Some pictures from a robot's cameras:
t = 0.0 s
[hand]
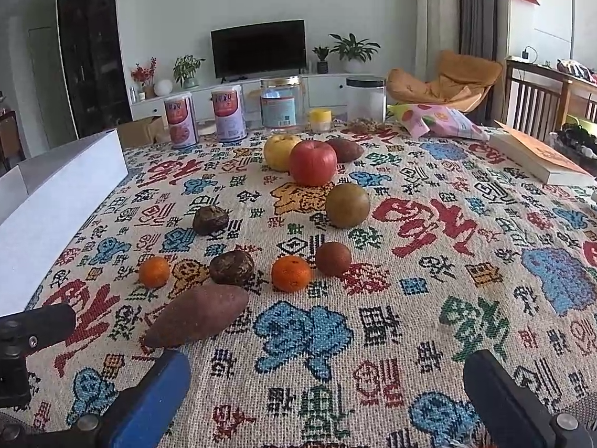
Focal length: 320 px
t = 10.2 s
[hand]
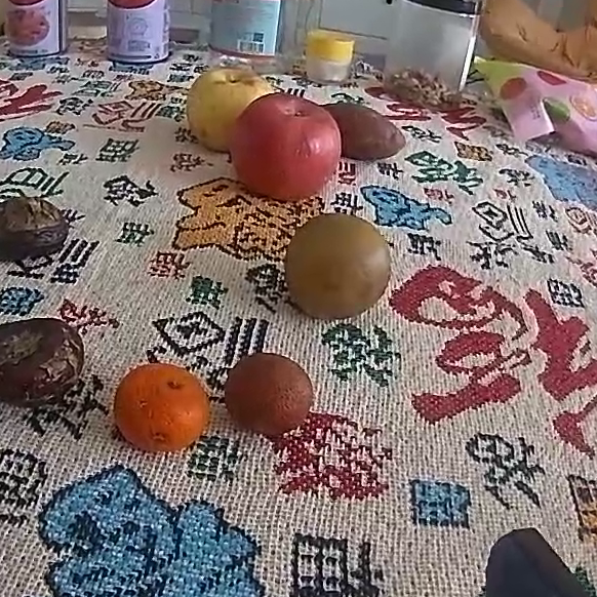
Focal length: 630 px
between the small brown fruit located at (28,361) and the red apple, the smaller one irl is the small brown fruit.
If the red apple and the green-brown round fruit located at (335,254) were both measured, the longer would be the red apple.
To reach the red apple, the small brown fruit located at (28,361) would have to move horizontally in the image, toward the right.
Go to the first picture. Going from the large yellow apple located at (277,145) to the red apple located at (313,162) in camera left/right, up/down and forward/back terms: 0.055 m to the right, 0.044 m down and 0.051 m back.
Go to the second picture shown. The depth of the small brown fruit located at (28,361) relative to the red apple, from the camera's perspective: closer.
